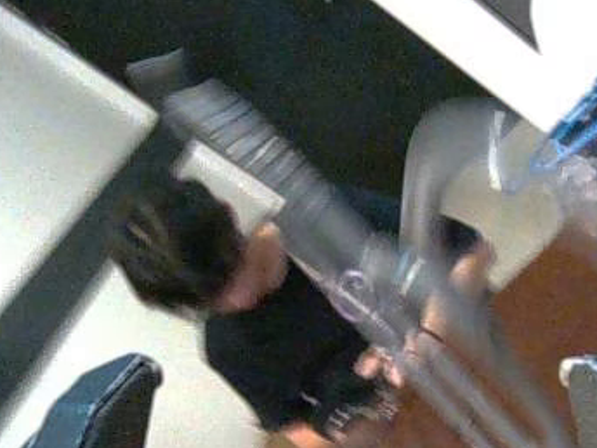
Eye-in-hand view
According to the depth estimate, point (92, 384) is 3.7 inches from the camera.
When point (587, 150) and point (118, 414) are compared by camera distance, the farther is point (587, 150).
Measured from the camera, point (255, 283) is 40.4 inches away.
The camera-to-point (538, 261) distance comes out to 23.1 inches.
